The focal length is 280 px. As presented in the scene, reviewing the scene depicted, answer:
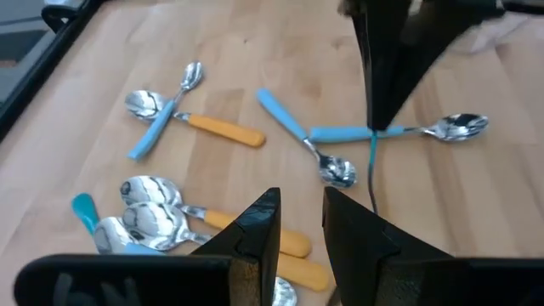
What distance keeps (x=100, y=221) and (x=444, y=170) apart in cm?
31.6

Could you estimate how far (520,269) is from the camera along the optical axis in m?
0.034

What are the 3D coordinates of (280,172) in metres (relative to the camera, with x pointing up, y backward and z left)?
(-0.017, -0.271, -0.007)

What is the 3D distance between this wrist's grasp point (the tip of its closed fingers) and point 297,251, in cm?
12.9

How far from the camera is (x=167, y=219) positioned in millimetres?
249

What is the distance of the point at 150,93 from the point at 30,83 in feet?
0.800

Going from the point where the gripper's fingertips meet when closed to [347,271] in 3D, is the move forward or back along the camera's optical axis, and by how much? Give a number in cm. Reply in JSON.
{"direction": "back", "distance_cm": 2.9}

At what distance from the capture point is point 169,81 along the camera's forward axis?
38.2cm

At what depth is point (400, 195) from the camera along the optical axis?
0.236 metres

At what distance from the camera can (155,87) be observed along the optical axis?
0.382 meters

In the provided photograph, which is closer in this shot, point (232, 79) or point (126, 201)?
point (126, 201)

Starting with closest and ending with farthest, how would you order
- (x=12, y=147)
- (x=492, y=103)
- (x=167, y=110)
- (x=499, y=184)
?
1. (x=499, y=184)
2. (x=492, y=103)
3. (x=167, y=110)
4. (x=12, y=147)

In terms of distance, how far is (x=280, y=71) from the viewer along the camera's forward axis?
0.347 metres

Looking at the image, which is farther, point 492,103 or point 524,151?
point 492,103

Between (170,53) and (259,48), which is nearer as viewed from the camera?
(259,48)

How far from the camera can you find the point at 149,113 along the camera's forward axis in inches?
13.16

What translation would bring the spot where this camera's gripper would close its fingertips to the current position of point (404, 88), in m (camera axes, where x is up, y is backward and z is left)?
(0.057, -0.046, -0.064)

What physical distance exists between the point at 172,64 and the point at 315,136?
0.256m

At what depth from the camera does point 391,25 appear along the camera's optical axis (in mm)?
137

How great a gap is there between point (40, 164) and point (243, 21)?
1.118ft

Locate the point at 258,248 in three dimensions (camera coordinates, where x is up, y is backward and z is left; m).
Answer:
(-0.021, -0.062, 0.003)

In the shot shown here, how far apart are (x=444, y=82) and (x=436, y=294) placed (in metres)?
0.308

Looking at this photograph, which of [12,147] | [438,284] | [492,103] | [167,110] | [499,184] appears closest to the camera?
[438,284]

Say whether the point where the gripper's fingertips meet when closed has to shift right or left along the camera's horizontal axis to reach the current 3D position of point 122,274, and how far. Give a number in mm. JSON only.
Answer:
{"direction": "left", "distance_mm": 30}

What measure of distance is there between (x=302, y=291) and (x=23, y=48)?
10.547 ft

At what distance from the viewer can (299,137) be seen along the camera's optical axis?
11.06 inches

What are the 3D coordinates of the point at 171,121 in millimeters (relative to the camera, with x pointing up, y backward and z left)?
(41, -338, 127)
